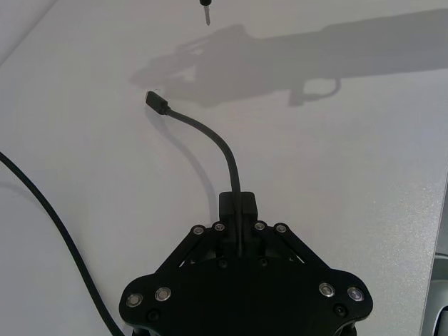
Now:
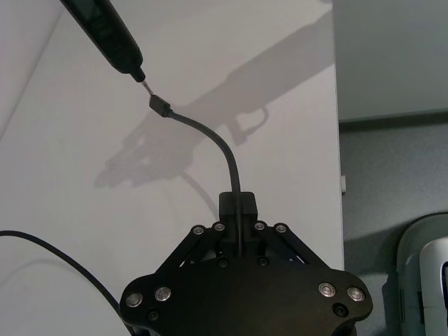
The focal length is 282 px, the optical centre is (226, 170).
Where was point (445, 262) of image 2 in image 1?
[446, 306]
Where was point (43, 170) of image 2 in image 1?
[86, 76]
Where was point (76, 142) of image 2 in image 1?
[129, 58]
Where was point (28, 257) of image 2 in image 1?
[51, 164]
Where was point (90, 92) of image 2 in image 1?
[156, 10]
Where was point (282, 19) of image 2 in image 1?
out of view
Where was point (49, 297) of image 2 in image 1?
[65, 212]
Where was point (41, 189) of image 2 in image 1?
[80, 96]
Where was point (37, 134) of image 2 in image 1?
[88, 38]
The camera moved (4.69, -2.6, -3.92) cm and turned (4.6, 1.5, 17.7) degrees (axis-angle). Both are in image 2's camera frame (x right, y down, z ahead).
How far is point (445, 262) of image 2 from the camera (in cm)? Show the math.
Match in image 1: (446, 306)
Lens distortion: small
Corrected for the turn = (446, 306) rotated by (-4.6, -1.5, -17.7) degrees = (476, 257)
Parallax in x = 476 − 445 = 31 px
Pixels from centre = 476 − 226 = 250 px
Depth = (focal length × move right − pixels from centre × move ahead) ÷ parallax = (282 × 4.69 − 250 × (-3.92)) ÷ 31 = (1322.58 − (-980)) ÷ 31 = 2302.58 ÷ 31 = 74.3 cm
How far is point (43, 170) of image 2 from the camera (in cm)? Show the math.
Match in image 1: (86, 76)
Lens distortion: small
Corrected for the turn = (86, 76) rotated by (-4.6, -1.5, -17.7) degrees = (61, 147)
Parallax in y = 147 − 170 = -23 px
Pixels from centre = 147 − 170 = -23 px
Depth = (focal length × move down − pixels from centre × move ahead) ÷ parallax = (282 × (-2.6) − (-23) × (-3.92)) ÷ (-23) = (-733.2 − 90.16) ÷ (-23) = -823.36 ÷ (-23) = 35.8 cm
